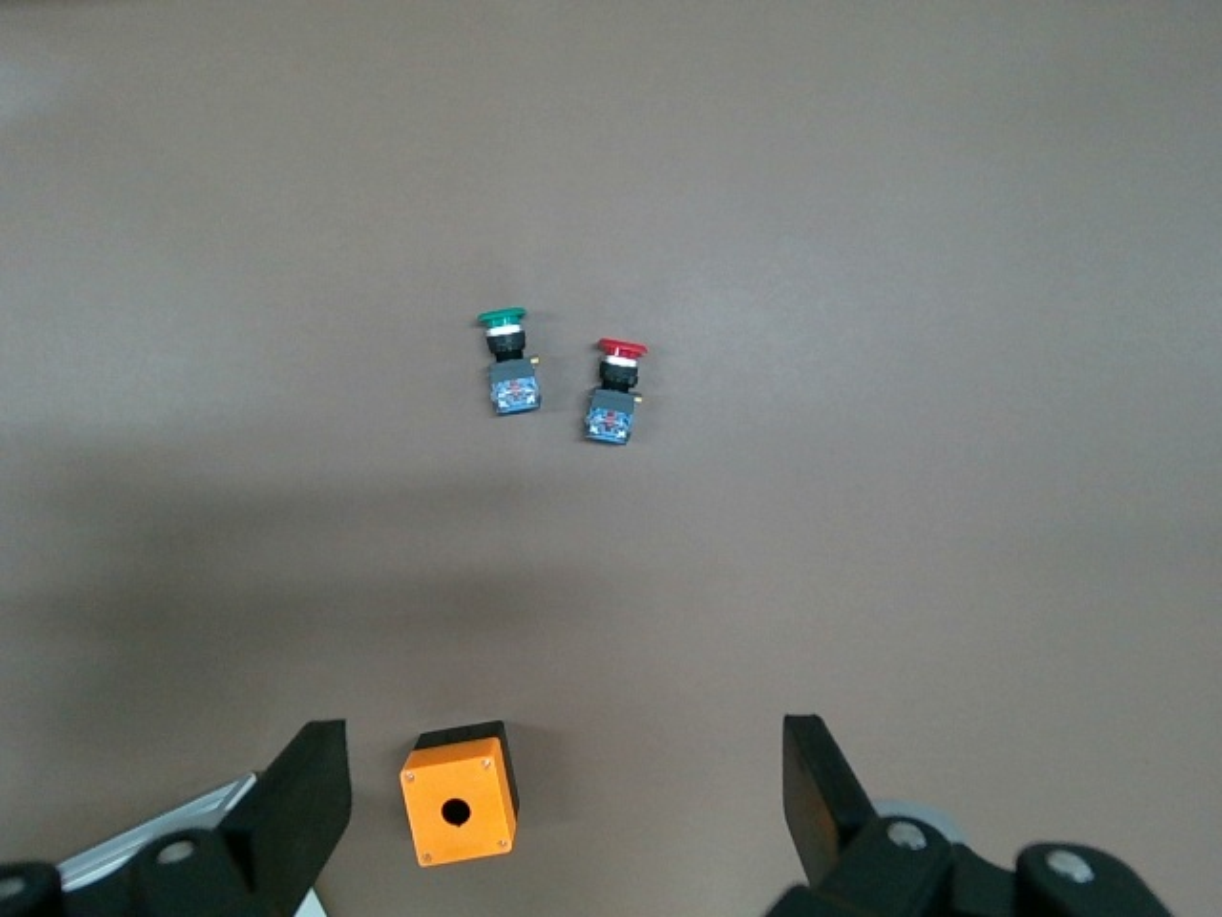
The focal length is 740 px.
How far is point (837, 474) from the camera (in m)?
0.598
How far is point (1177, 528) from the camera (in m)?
0.607
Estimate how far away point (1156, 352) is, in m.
0.592
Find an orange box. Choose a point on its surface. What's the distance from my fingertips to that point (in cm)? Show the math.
Where the fingertips would meet: at (566, 730), depth ≈ 16.4 cm
Orange box: at (461, 791), depth ≈ 55.2 cm
Ahead = object depth - fingertip depth = 55.2 - 16.4 = 38.8 cm
Right of the fingertips ≈ -10.5 cm
Down from the fingertips ≈ 18.8 cm
Distance = √(ahead² + right² + down²) = √(38.8² + (-10.5)² + 18.8²) = 44.4 cm
